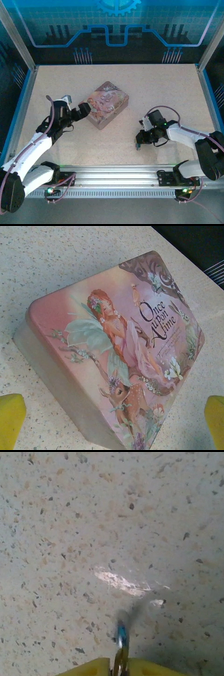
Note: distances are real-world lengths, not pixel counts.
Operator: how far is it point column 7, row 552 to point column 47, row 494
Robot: 45 millimeters.
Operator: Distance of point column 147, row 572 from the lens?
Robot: 98 millimeters.
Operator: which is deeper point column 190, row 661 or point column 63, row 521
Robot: Point column 63, row 521.
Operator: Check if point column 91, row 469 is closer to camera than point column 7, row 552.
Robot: Yes.
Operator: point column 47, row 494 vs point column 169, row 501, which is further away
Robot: Point column 47, row 494.
